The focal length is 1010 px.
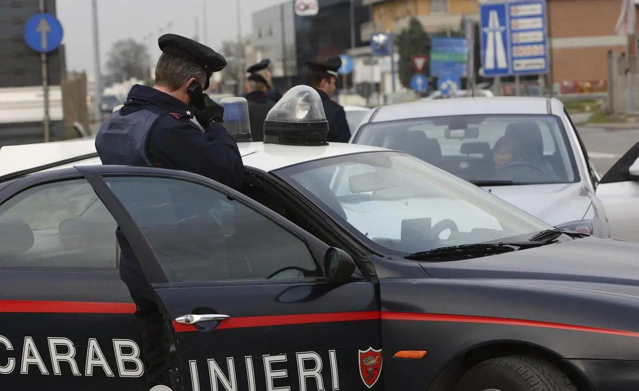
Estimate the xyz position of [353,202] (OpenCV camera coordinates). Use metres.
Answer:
(0.14, 0.03, 4.10)

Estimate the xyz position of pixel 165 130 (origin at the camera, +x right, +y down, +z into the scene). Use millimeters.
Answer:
(-581, -246, 3787)

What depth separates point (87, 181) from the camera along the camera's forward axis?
138 inches

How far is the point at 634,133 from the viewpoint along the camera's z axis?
27.0 meters

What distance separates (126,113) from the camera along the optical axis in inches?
156

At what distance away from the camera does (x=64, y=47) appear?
1959cm

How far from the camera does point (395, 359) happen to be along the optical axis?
337 cm

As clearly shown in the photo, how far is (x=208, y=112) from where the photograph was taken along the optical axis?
4.00m

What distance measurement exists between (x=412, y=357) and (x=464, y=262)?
1.42ft

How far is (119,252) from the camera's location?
3.55m

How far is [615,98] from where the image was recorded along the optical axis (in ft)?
111

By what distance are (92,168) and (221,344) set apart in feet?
2.57

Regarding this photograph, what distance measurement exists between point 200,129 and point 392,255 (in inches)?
35.9

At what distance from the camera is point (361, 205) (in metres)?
4.20

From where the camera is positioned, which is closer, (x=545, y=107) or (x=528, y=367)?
(x=528, y=367)

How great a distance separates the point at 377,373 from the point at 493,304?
0.46 m

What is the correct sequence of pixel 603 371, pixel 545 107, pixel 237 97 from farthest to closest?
pixel 545 107
pixel 237 97
pixel 603 371

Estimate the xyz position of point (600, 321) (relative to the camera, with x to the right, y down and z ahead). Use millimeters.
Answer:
(885, 395, 3164)

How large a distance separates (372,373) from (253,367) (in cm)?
40

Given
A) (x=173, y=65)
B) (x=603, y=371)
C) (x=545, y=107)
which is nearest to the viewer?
(x=603, y=371)

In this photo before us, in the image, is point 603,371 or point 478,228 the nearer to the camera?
point 603,371

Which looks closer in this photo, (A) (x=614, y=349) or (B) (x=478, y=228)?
(A) (x=614, y=349)

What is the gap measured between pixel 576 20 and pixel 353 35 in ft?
62.1
